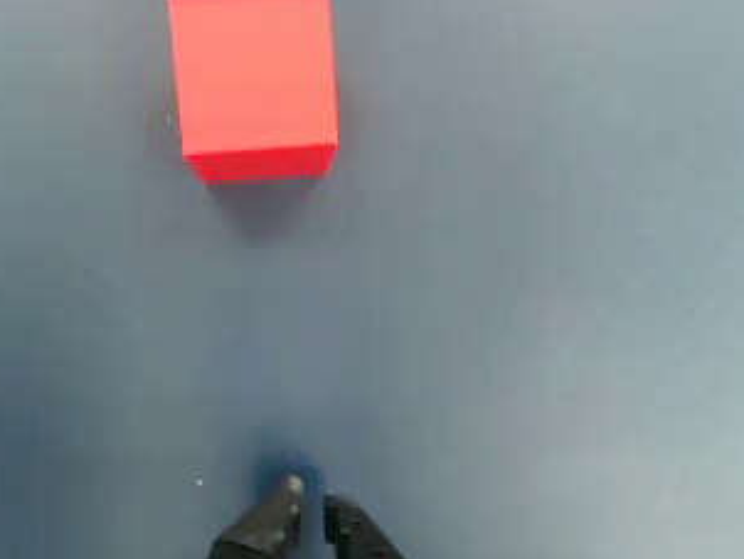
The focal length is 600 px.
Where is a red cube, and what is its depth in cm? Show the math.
Location: (254, 77)
Endpoints: (176, 89), (336, 77)
Span in the image = sqrt((336 - 176)**2 + (89 - 77)**2) = 160 px
Real span ~ 3.0 cm
Depth = focal length * real span / span in the image = 600 * 3.0 / 160 = 11.2 cm
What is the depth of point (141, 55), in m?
0.15
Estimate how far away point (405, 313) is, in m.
0.16
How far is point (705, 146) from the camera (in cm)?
15.5
